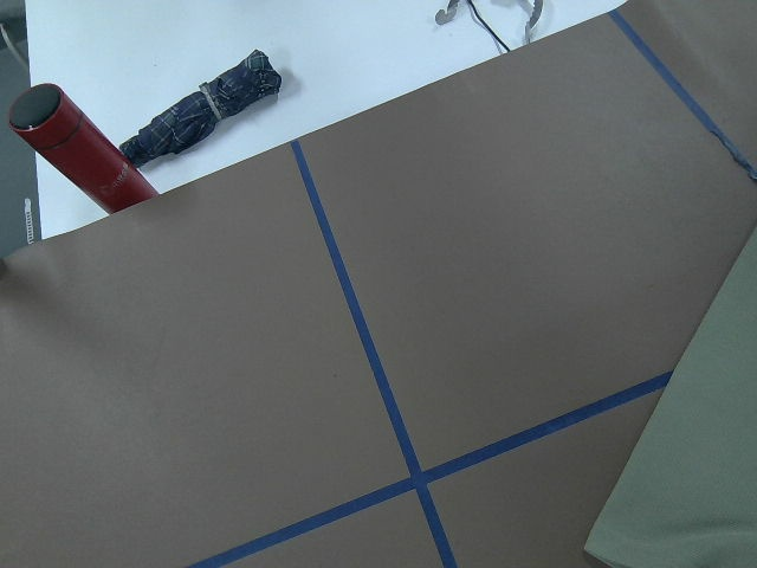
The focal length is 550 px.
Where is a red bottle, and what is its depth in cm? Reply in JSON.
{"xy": [45, 117], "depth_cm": 55.0}
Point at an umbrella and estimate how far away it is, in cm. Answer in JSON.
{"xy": [180, 127], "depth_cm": 76.8}
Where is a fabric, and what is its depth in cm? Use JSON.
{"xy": [681, 505], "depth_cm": 42.6}
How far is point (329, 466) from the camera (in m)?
0.483
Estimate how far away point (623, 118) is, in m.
0.578
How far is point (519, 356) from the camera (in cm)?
49.5
